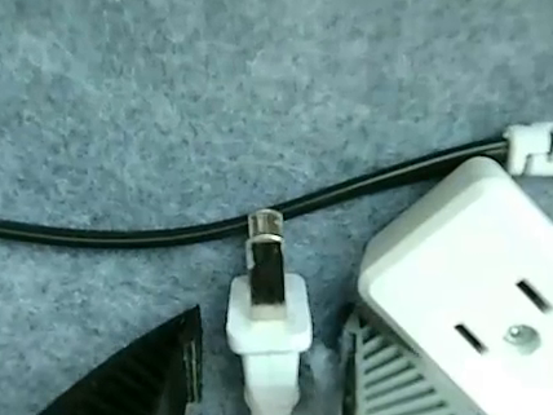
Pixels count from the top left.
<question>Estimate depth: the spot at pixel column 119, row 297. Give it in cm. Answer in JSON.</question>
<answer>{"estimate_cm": 11}</answer>
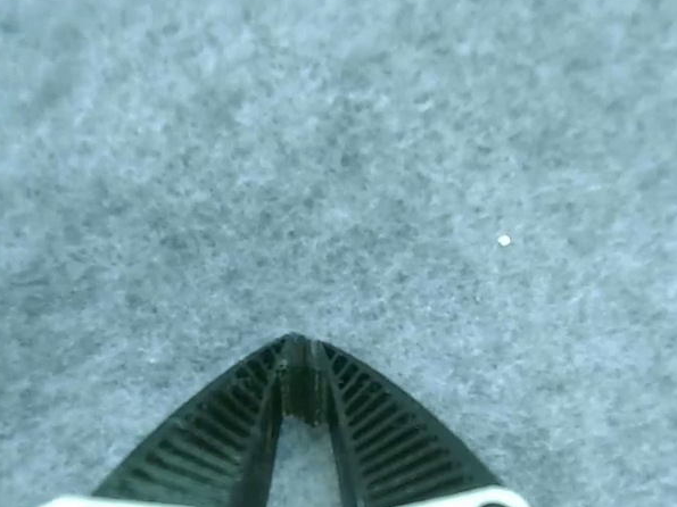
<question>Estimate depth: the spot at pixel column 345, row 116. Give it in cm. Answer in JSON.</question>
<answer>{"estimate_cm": 11}</answer>
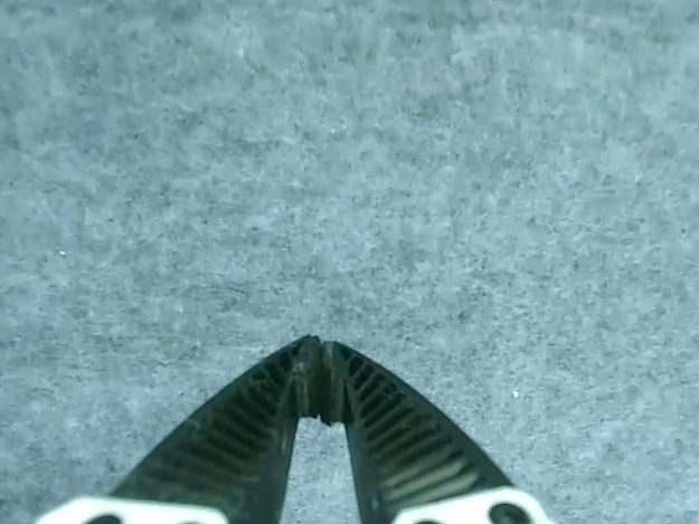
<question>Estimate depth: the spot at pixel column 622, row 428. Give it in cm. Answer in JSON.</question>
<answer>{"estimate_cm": 19}</answer>
